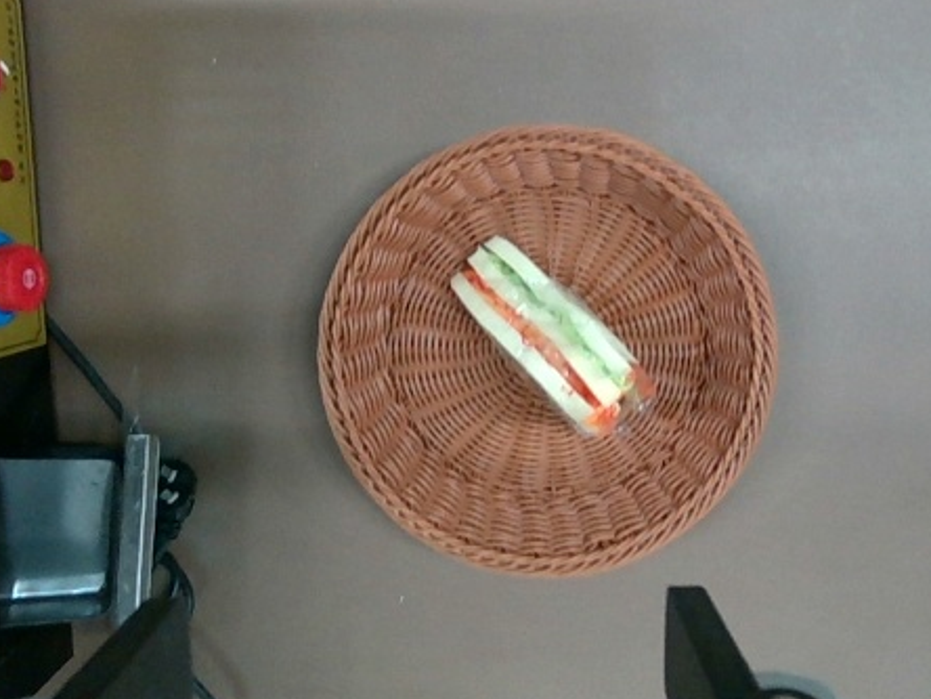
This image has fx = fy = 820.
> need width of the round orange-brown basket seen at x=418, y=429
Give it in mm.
roughly 302 mm
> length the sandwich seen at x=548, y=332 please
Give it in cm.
roughly 13.9 cm
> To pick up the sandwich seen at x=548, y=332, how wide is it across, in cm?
roughly 5.4 cm
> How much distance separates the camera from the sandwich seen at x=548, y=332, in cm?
roughly 50.5 cm
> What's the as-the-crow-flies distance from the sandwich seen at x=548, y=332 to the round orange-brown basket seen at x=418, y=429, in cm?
roughly 12.9 cm
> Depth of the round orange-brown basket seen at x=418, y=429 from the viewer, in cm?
roughly 56.8 cm
